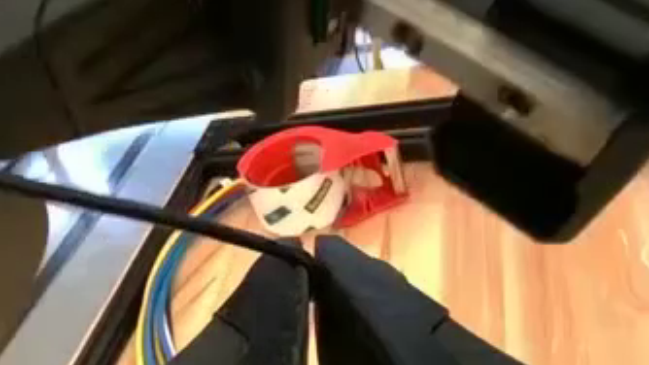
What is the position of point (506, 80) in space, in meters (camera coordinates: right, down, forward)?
(0.029, -0.017, 0.107)

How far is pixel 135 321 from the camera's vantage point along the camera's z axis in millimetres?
480

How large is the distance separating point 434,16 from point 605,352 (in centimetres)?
33.5

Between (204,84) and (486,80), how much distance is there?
0.173 ft

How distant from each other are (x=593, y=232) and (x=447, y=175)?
37.2 centimetres

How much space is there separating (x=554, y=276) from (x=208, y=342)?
0.405 metres

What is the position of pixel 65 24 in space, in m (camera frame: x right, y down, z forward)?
(-0.040, -0.025, 0.092)

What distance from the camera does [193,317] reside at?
0.477m

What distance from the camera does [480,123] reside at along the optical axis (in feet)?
0.413

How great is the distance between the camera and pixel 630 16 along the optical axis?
92 millimetres

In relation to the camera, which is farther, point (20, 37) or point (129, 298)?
point (129, 298)

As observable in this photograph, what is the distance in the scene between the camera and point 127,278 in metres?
0.503

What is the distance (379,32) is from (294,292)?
0.189 ft

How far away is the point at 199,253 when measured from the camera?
0.537 m

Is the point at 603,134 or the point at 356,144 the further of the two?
the point at 356,144

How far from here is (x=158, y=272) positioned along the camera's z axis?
0.501m

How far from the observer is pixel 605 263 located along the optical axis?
437 millimetres

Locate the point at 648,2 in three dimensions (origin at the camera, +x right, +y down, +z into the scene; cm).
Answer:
(4.0, -2.3, 8.5)

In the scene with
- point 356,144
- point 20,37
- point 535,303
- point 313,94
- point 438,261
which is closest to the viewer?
point 20,37

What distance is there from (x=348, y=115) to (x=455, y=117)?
0.506 metres

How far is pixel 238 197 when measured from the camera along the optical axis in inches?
22.68

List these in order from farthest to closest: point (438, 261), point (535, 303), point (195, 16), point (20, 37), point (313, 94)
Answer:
point (313, 94), point (438, 261), point (535, 303), point (195, 16), point (20, 37)

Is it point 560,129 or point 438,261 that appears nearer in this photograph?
point 560,129
